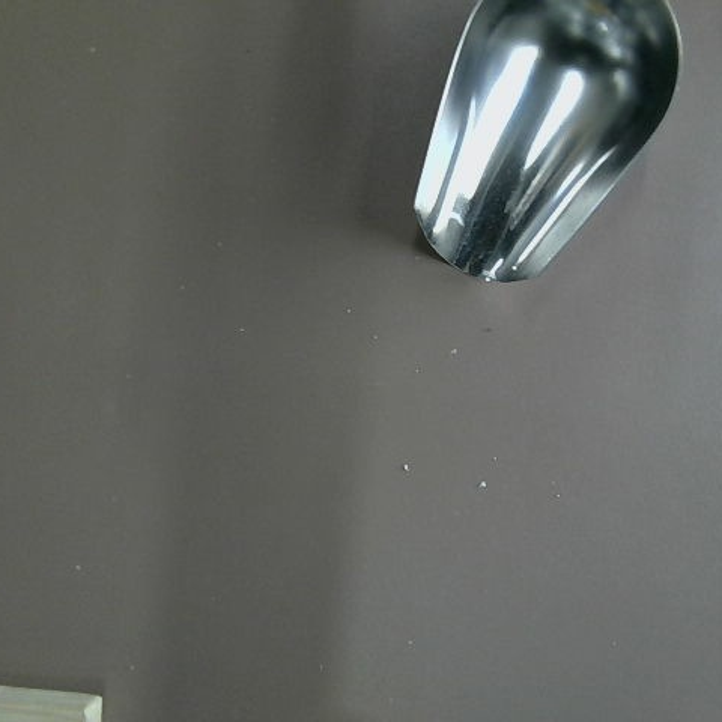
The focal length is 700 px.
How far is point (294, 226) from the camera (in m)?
0.347
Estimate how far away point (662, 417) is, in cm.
34.7
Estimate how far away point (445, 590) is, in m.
0.349
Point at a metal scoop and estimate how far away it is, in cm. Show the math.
Pixel: (561, 86)
Endpoints: (443, 100), (632, 156)
Apparent span = sqrt((632 - 443)^2 + (156 - 100)^2) = 197 px
Physical span: about 9.4 cm
Depth = focal length * physical span / apparent span = 700 * 9.4 / 197 = 33.4 cm
